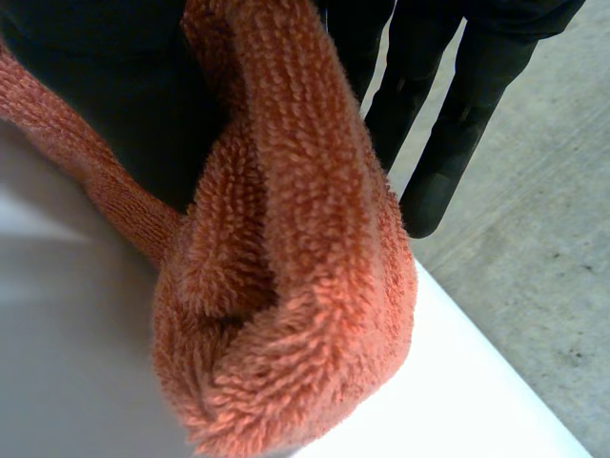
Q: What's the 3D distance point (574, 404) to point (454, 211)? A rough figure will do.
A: 307 millimetres
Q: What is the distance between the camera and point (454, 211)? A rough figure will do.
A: 607 millimetres
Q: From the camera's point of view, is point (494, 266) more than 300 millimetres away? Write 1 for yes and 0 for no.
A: 1
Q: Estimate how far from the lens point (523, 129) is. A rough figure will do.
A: 569 millimetres
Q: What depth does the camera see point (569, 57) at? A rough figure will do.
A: 550 millimetres
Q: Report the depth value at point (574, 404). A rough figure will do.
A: 497 millimetres
